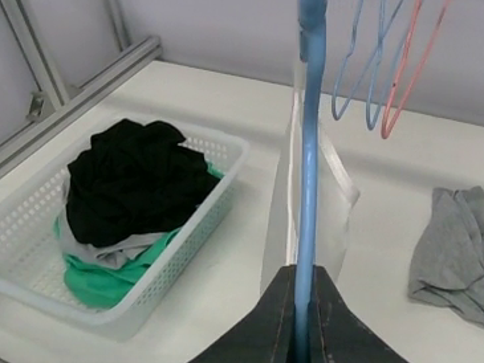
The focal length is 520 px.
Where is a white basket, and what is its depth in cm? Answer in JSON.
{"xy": [8, 252], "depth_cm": 68.6}
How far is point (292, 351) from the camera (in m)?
0.088
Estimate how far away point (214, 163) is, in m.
0.795
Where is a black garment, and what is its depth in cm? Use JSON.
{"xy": [138, 183], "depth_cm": 66.1}
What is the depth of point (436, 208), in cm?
76.2
